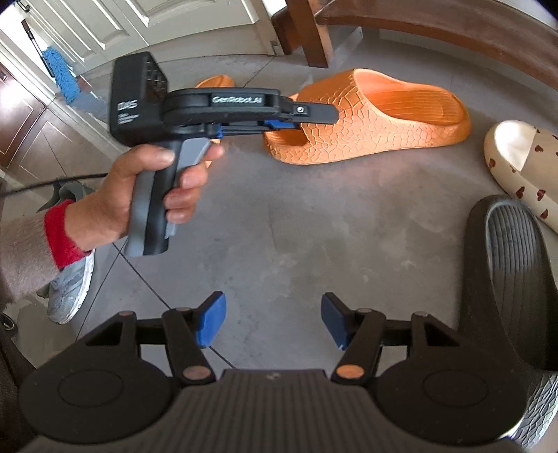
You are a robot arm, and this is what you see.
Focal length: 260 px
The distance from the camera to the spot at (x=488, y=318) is 15.0cm.
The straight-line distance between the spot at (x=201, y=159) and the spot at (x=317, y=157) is 12.1cm.
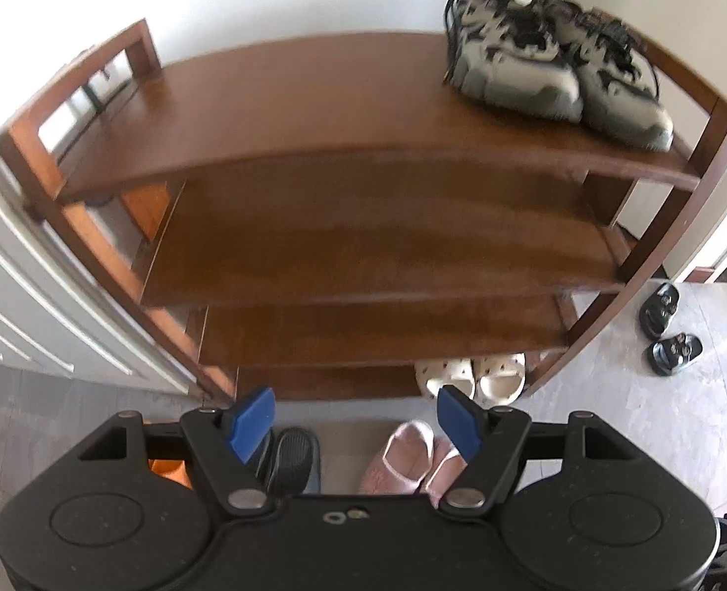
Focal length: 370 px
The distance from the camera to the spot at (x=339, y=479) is 75.0cm.
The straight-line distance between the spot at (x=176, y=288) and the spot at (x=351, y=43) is 37.2cm.
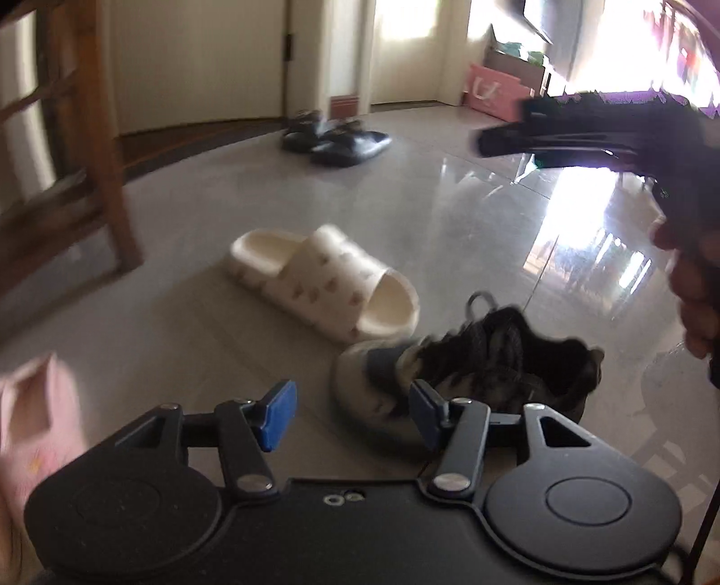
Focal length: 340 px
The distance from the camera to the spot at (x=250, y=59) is 83.9cm.
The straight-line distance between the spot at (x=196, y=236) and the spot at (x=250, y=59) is 80.7cm.
